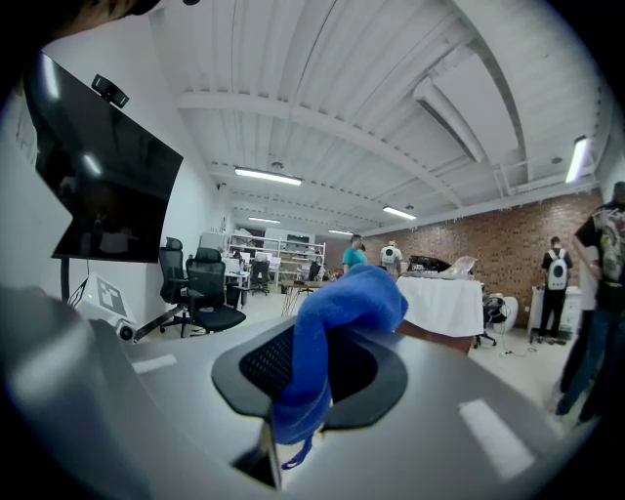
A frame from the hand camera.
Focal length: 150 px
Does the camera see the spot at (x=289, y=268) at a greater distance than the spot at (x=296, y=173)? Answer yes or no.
yes
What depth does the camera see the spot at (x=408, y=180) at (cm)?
The spot at (x=408, y=180) sits about 261 cm away.
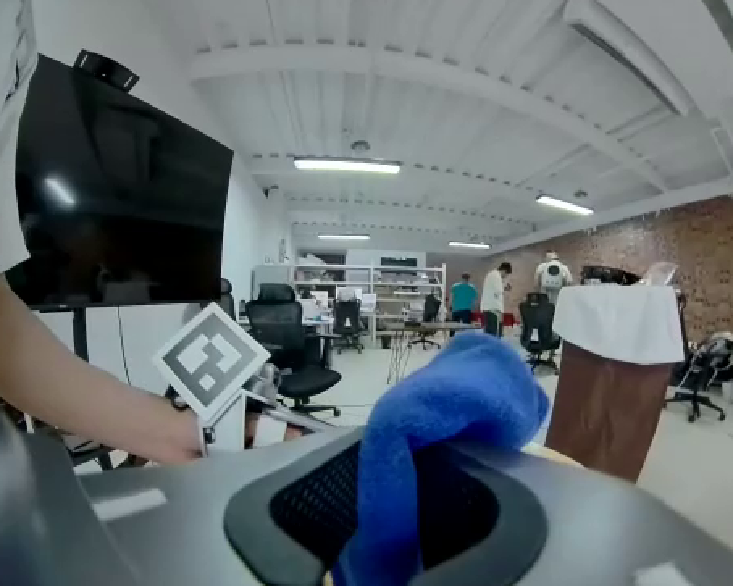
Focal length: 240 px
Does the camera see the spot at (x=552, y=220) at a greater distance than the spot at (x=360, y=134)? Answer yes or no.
yes
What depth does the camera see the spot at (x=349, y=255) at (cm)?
The spot at (x=349, y=255) sits about 482 cm away.
